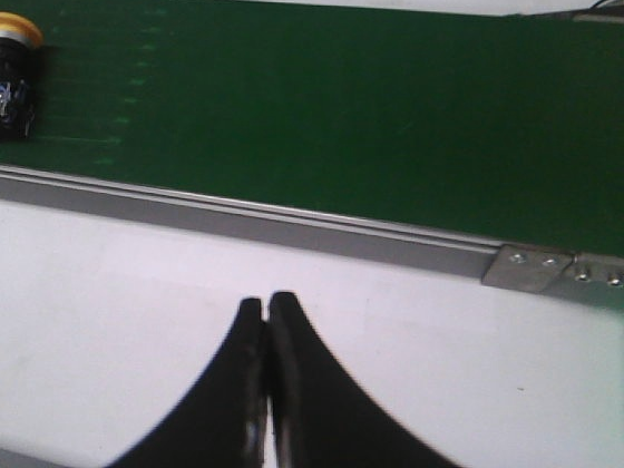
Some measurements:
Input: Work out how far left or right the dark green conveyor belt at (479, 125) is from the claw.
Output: 11.9 centimetres right
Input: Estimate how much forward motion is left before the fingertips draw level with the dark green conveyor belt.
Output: around 21.1 centimetres
